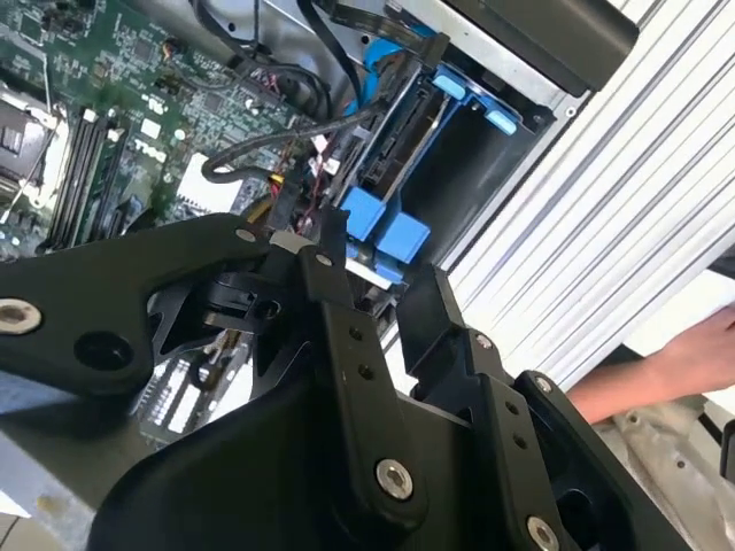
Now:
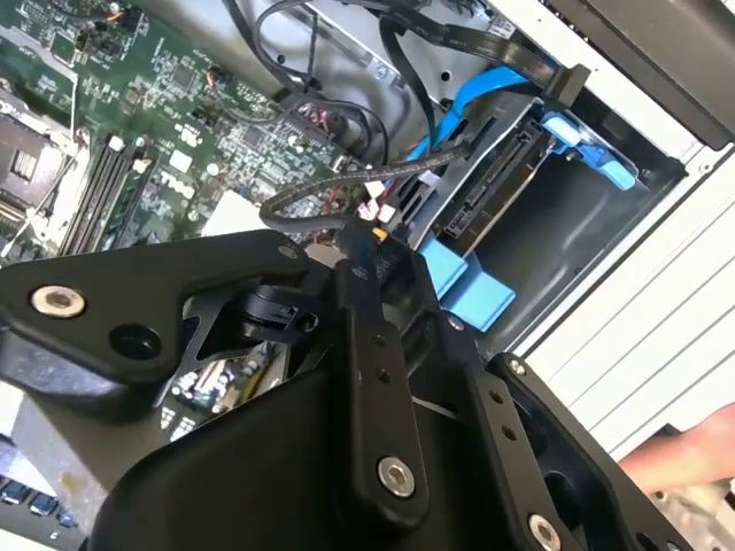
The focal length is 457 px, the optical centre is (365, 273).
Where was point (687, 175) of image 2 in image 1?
[555, 119]
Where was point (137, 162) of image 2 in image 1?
[111, 131]
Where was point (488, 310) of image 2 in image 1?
[410, 244]
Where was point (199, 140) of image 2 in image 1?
[165, 108]
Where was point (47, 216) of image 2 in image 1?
[38, 185]
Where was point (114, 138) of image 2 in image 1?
[87, 111]
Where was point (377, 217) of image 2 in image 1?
[325, 170]
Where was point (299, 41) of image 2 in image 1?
[245, 8]
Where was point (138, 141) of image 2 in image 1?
[110, 112]
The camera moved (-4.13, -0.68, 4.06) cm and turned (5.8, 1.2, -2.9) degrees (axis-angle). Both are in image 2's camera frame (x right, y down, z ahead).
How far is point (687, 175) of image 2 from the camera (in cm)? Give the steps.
In image 1: (555, 119)
Lens distortion: small
Corrected for the turn = (555, 119) rotated by (-5.8, -1.2, 2.9) degrees = (545, 179)
Shift in x = 545 − 687 = -142 px
Pixels from centre = 545 − 365 = 180 px
Depth = (focal length × move right − pixels from centre × move ahead) ÷ shift = (457 × (-4.13) − 180 × 4.06) ÷ (-142) = (-1887.41 − 730.8) ÷ (-142) = -2618.21 ÷ (-142) = 18.4 cm
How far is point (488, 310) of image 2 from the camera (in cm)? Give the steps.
In image 1: (410, 244)
Lens distortion: small
Corrected for the turn = (410, 244) rotated by (-5.8, -1.2, 2.9) degrees = (401, 292)
Shift in x = 401 − 488 = -87 px
Pixels from centre = 401 − 365 = 36 px
Depth = (focal length × move right − pixels from centre × move ahead) ÷ shift = (457 × (-4.13) − 36 × 4.06) ÷ (-87) = (-1887.41 − 146.16) ÷ (-87) = -2033.57 ÷ (-87) = 23.4 cm
